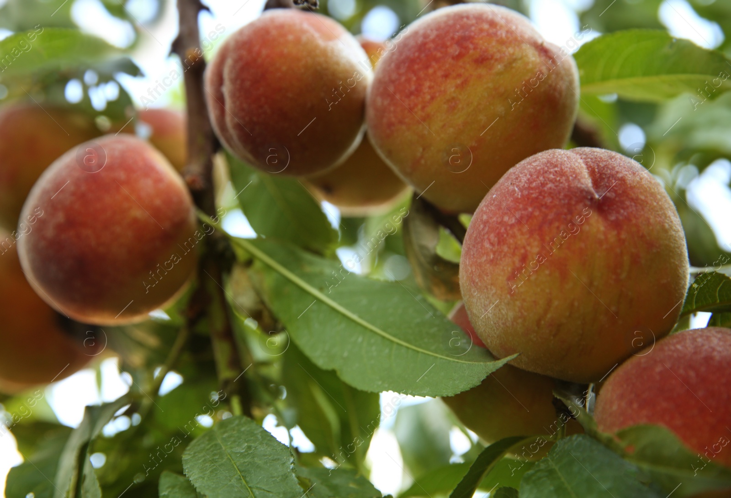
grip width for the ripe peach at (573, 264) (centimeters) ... 6
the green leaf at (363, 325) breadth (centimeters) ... 3
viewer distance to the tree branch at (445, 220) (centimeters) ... 35
